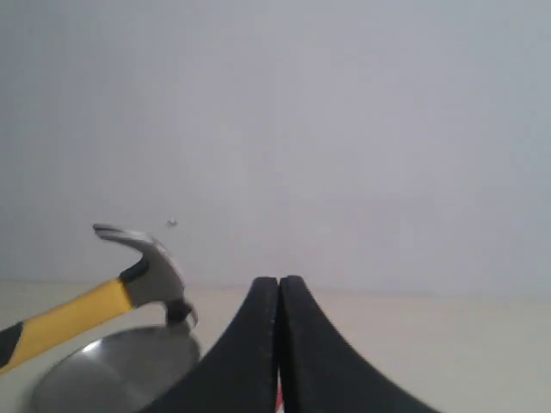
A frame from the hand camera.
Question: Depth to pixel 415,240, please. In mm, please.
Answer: About 647 mm.

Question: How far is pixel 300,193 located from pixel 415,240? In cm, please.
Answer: About 18.9 cm.

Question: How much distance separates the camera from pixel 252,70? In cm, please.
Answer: About 64.7 cm.

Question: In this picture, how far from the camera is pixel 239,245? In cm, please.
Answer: About 74.2 cm.

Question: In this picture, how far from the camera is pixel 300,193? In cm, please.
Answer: About 68.0 cm.

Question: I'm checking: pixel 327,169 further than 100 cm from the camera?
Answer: No.

